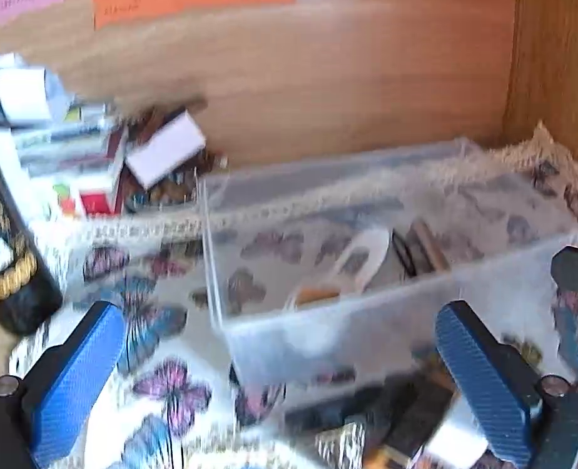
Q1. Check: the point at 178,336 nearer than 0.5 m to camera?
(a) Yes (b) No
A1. (a)

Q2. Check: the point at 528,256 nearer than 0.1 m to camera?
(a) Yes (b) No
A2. (b)

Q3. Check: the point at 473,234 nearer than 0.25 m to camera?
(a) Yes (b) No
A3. (b)

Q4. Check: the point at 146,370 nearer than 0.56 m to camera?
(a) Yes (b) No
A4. (a)

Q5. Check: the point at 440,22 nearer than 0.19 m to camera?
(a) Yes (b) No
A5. (b)

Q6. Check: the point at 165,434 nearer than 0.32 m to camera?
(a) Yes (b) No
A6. (a)

